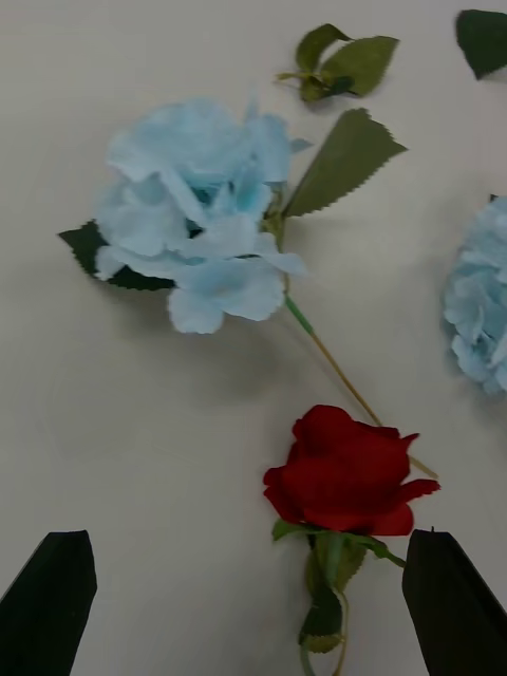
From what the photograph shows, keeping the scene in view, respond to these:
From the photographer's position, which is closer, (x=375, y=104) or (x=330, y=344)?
(x=330, y=344)

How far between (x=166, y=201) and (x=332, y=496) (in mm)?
164

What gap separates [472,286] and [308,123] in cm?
18.1

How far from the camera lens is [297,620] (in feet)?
0.792

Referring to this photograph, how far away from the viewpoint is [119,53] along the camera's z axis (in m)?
0.288

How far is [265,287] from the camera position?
0.578 feet

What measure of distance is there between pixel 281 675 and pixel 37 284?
10.30 inches

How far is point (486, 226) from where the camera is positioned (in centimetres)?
29.8

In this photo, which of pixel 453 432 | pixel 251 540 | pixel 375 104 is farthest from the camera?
pixel 375 104

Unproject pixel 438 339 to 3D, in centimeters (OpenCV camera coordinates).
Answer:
(14.8, 0.1, 32.7)

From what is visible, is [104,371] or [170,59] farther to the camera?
[170,59]

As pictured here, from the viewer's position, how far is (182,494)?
23.6 cm

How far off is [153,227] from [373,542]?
0.187 meters

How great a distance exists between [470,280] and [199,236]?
0.708 ft

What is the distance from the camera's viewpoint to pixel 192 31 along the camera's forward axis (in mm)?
314

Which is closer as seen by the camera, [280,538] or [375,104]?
[280,538]

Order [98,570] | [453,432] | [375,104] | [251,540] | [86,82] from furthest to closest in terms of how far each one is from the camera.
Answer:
[375,104]
[453,432]
[86,82]
[251,540]
[98,570]

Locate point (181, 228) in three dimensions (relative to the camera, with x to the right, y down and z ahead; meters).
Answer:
(-0.030, -0.047, 0.177)

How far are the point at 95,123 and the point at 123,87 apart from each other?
0.037 meters

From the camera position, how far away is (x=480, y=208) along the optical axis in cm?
38.0

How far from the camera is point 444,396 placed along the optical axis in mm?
315

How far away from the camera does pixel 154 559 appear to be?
0.733 ft

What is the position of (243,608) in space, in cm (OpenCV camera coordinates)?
(-0.4, 15.4, 23.3)
